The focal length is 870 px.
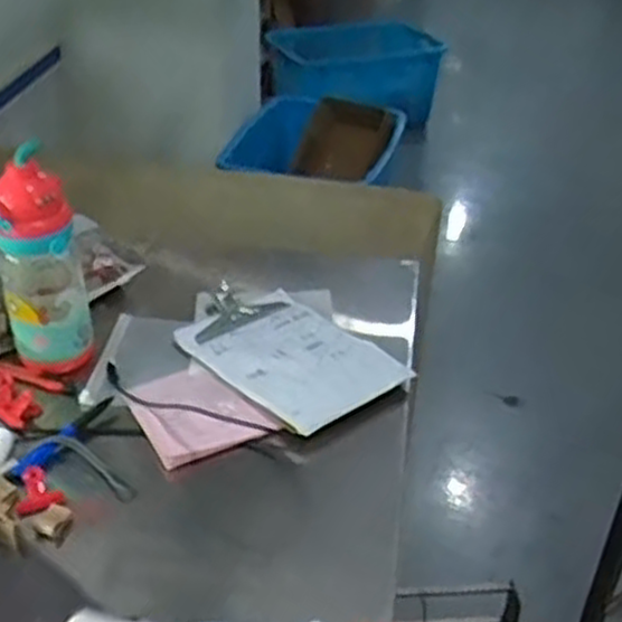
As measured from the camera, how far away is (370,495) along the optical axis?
73.6 centimetres

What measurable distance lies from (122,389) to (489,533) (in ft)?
4.384

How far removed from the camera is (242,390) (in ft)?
2.674

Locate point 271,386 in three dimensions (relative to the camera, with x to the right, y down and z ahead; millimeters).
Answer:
(-37, 71, 811)

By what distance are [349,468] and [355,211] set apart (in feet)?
2.976

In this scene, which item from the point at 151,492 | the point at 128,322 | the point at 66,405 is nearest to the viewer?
the point at 151,492

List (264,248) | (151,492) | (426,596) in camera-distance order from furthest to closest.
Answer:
(264,248), (426,596), (151,492)

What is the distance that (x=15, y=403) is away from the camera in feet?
2.620

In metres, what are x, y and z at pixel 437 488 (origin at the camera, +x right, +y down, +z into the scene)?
(0.287, 0.401, 1.958)

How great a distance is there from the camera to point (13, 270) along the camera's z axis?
2.601 feet

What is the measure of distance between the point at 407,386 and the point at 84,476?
0.309 metres

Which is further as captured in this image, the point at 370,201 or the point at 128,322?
the point at 370,201

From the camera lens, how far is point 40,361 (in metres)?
0.841

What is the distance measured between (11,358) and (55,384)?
0.064 meters

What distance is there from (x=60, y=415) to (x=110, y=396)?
52 millimetres

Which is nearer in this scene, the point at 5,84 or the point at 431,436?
the point at 431,436

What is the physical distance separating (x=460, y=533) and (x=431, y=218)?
76.0 centimetres

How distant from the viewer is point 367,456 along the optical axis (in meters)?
0.777

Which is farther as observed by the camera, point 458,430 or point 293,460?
point 458,430

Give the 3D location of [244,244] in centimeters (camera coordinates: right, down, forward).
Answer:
(-13.9, -13.8, 182.1)

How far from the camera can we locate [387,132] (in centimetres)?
281.0

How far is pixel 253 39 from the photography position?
2.643 metres

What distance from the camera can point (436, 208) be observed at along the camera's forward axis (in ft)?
5.001
